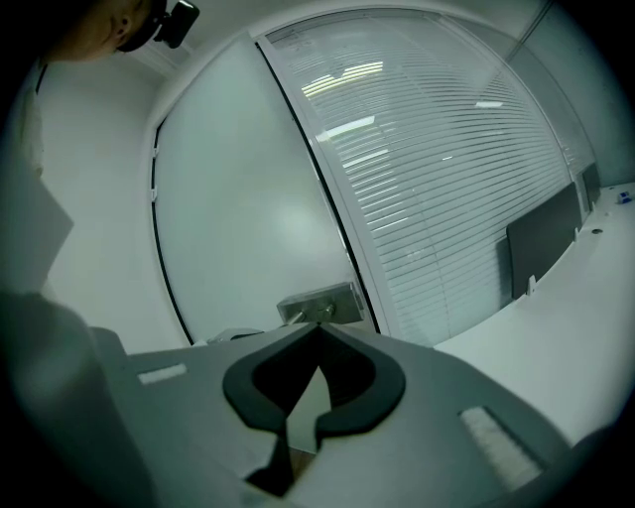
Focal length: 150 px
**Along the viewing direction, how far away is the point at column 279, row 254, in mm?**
420 mm.

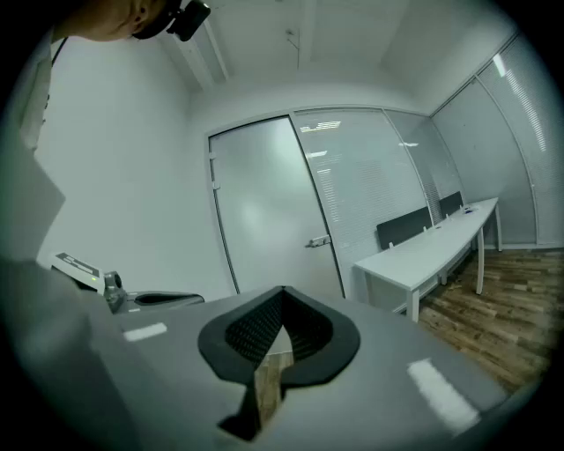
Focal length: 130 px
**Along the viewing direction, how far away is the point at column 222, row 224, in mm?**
1059 mm.

